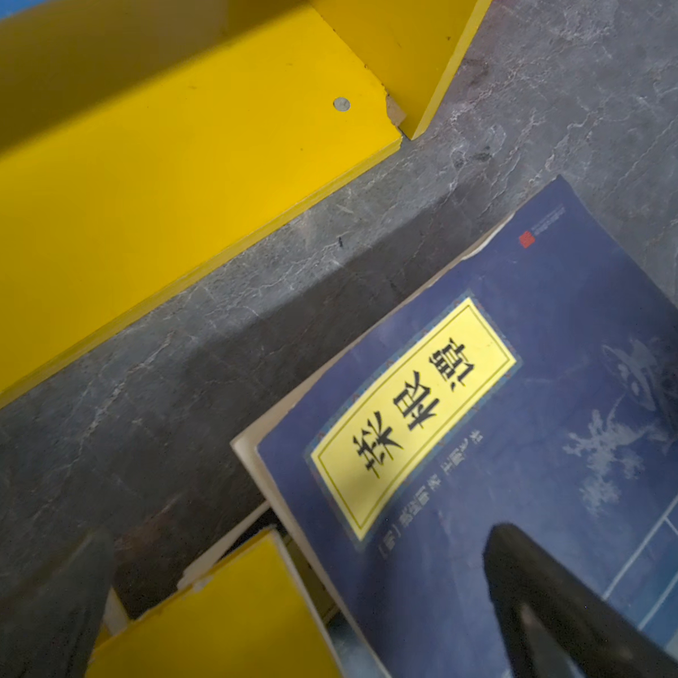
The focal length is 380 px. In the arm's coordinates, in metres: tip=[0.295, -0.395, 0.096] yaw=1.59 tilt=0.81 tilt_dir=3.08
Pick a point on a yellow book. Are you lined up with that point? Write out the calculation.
Yellow book: at (238, 625)
Spot straight below the gripper: (280, 540)
Gap right in the picture ≈ -0.012 m
Gap up in the picture ≈ -0.021 m
Picture right, in the arm's axes = (cos(yaw), sin(yaw)) = (cos(1.59), sin(1.59)) = (-0.019, 1.000)
Picture up, in the arm's axes = (-sin(yaw), cos(yaw)) = (-1.000, -0.019)
Move = gap right * picture right + gap up * picture up = -0.012 * (-0.019, 1.000) + (-0.021) * (-1.000, -0.019) = (0.021, -0.012) m
Goal = tip + move = (0.295, -0.395) + (0.021, -0.012) = (0.316, -0.407) m
Length of the move = sqrt(0.021^2 + (-0.012)^2) = 0.024 m
Lined up (within 0.02 m)? 0.024 >= 0.02, so no
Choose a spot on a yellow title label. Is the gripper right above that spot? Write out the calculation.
Yellow title label: at (445, 373)
Spot straight below the gripper: (280, 540)
Gap right in the picture ≈ 0.062 m
Gap up in the picture ≈ 0.051 m
Picture right, in the arm's axes = (cos(yaw), sin(yaw)) = (cos(1.59), sin(1.59)) = (-0.019, 1.000)
Picture up, in the arm's axes = (-sin(yaw), cos(yaw)) = (-1.000, -0.019)
Move = gap right * picture right + gap up * picture up = 0.062 * (-0.019, 1.000) + 0.051 * (-1.000, -0.019) = (-0.052, 0.061) m
Goal = tip + move = (0.295, -0.395) + (-0.052, 0.061) = (0.243, -0.334) m
Length of the move = sqrt((-0.052)^2 + 0.061^2) = 0.080 m
Lined up (within 0.02 m)? 0.080 >= 0.02, so no
